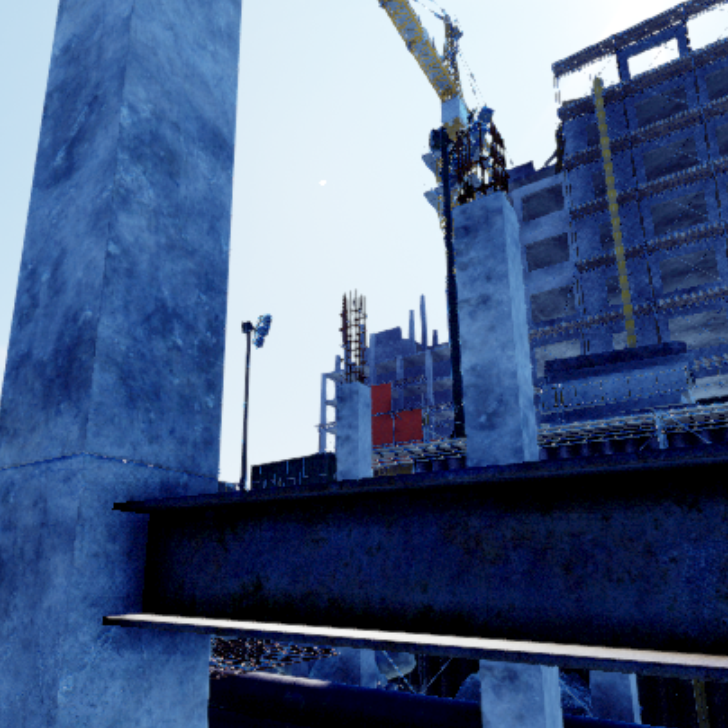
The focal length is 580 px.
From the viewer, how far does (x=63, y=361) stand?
1.95 m

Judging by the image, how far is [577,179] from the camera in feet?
144

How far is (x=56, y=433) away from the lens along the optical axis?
186cm

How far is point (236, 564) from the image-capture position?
64.8 inches

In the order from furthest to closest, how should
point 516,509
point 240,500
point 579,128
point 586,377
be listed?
point 579,128, point 586,377, point 240,500, point 516,509

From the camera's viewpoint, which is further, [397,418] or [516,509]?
[397,418]

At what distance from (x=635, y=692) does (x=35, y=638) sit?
1051cm

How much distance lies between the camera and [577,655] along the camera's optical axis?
102 centimetres

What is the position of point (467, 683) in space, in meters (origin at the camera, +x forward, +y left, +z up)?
(12.87, -2.38, -7.47)

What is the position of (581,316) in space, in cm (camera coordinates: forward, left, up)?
(3887, -1369, 273)

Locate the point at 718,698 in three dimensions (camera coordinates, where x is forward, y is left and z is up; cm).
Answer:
(1197, -732, -702)

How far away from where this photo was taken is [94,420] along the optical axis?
1.80m

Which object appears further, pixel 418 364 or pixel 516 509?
pixel 418 364

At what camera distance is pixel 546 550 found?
124cm

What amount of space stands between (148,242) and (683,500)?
191 cm

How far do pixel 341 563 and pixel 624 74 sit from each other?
50.9 meters

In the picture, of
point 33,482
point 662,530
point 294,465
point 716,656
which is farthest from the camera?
point 294,465

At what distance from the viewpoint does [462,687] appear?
12791mm

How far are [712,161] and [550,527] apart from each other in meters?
43.5

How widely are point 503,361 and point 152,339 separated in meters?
4.99

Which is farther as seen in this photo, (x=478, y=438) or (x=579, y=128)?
(x=579, y=128)

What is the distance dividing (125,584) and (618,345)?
45122 millimetres

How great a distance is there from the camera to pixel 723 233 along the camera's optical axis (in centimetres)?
3757
